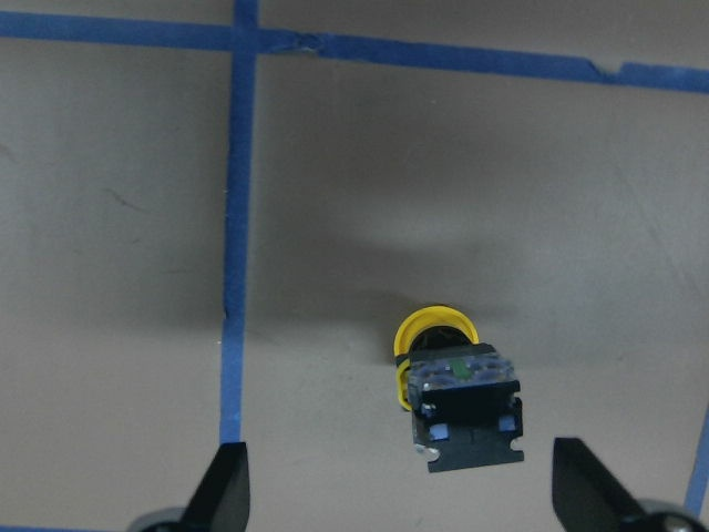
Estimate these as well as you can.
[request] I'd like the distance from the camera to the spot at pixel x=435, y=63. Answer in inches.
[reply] approximately 8.5 in
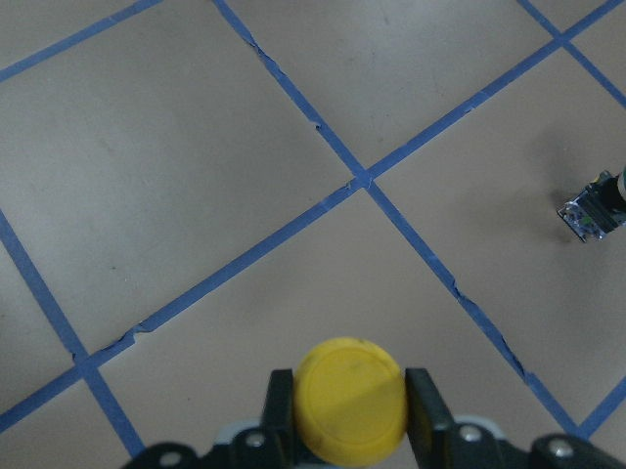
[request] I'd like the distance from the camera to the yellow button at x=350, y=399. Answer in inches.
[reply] approximately 5.7 in
